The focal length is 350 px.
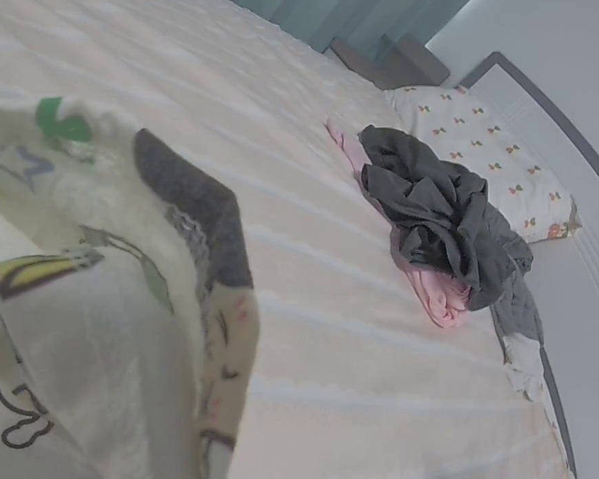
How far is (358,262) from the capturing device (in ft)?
1.509

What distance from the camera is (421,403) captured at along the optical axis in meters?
0.394

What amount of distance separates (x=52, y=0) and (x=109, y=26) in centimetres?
9.6

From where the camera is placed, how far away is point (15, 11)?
0.309m

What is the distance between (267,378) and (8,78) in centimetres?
35.7

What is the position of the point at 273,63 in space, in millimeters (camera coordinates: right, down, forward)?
(-36, -376, 745)

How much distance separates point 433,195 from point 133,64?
0.483 m

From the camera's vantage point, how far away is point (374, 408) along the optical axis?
1.074ft

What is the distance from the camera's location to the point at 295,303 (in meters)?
0.328

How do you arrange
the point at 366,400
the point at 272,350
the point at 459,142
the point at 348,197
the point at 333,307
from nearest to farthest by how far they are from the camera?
the point at 272,350 < the point at 366,400 < the point at 333,307 < the point at 348,197 < the point at 459,142

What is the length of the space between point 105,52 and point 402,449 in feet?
1.809

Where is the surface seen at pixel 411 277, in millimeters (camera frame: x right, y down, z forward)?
(168, 53, 548)

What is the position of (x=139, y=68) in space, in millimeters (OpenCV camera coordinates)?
(-182, -220, 393)

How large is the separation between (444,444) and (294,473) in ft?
0.823

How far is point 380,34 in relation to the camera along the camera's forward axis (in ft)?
5.315

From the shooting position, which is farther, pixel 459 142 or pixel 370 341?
pixel 459 142

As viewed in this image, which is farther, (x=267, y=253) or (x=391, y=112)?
(x=391, y=112)

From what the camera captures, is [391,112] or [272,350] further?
[391,112]

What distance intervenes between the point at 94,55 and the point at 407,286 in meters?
0.512

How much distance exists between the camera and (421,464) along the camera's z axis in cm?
33.9

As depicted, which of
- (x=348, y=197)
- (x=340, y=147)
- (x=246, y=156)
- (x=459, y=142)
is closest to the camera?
(x=246, y=156)

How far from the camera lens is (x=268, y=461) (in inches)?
8.54

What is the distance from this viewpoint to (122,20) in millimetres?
451
